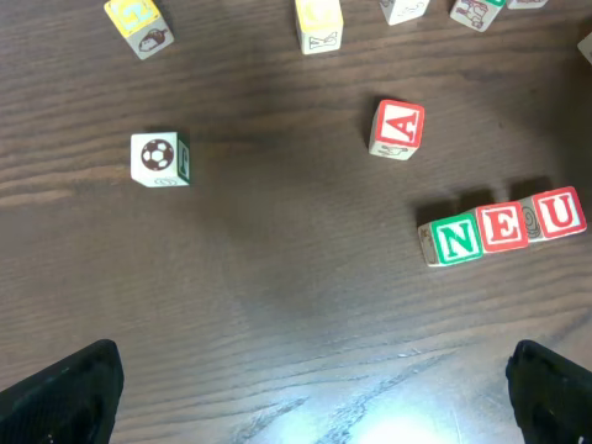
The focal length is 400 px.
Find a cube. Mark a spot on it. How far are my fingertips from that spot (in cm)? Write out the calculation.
Where the fingertips would meet: pixel (307, 364), depth ~ 9.5 cm
Cube: pixel (397, 127), depth ~ 26.3 cm
Ahead = object depth - fingertip depth = 26.3 - 9.5 = 16.8 cm
Right of the fingertips ~ 5.8 cm
Down from the fingertips ~ -9.6 cm
Total distance = sqrt(ahead**2 + right**2 + down**2) = sqrt(16.8**2 + 5.8**2 + (-9.6)**2) = 20.2 cm
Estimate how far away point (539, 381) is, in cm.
8.0
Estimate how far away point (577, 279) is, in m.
0.283
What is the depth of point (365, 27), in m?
0.304
